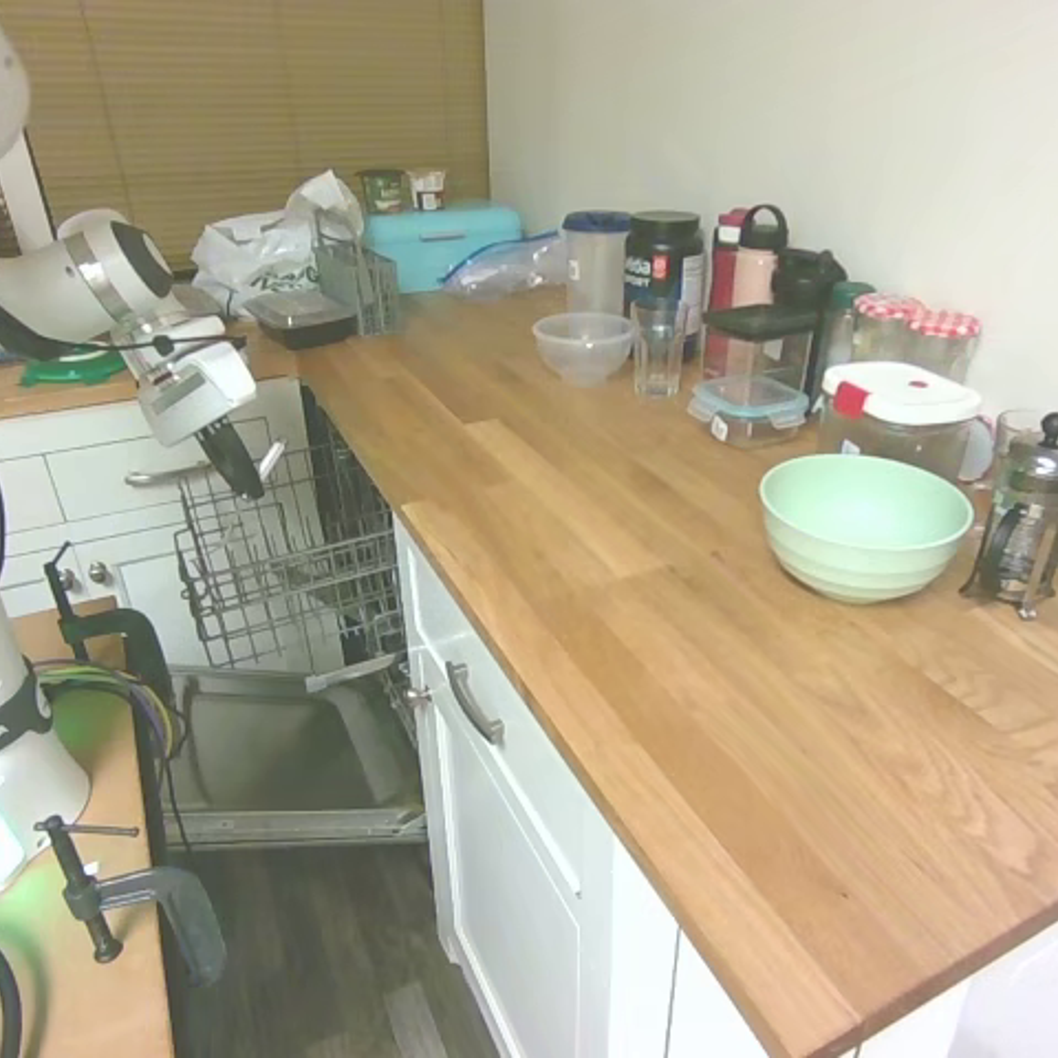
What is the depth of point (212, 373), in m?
0.941
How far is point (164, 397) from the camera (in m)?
1.028
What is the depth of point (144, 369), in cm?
97.3
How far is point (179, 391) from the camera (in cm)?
100.3
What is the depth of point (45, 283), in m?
0.846
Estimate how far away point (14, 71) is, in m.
0.670
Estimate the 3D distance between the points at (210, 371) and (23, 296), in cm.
18.2
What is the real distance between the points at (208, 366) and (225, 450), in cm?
11.7
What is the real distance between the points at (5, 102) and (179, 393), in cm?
37.1
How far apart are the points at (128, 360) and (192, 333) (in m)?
0.095
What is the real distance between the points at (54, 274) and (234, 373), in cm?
19.1
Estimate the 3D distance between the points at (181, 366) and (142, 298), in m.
0.091
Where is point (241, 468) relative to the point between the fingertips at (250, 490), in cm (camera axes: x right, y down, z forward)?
-0.4, -2.6, -1.9
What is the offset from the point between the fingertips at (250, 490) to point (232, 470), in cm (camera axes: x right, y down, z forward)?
-1.4, -2.3, -2.0
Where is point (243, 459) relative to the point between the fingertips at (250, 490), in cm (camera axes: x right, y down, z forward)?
-0.2, -3.7, -1.6
